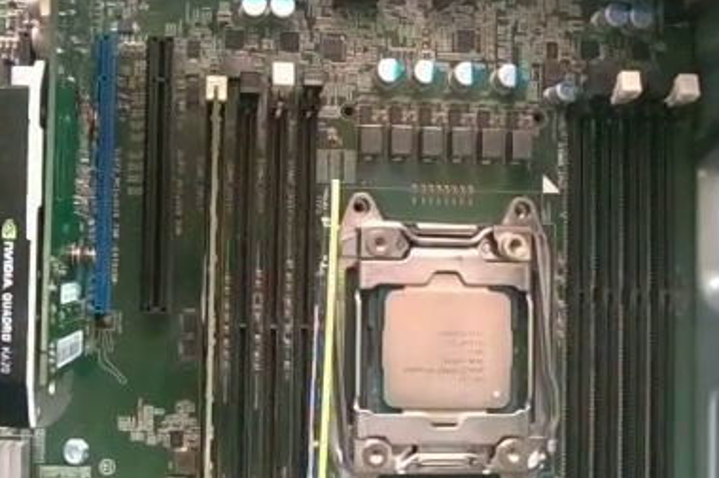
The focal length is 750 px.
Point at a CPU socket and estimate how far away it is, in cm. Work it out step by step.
Pixel: (441, 320)
Opposite edges: (443, 224), (445, 474)
Span in pixels = sqrt((445 - 443)^2 + (474 - 224)^2) = 250 px
Actual span: about 8.3 cm
Distance = focal length * actual span / span in pixels = 750 * 8.3 / 250 = 24.9 cm
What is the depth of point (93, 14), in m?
0.22
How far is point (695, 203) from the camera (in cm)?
26.3
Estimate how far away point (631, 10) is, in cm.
25.7
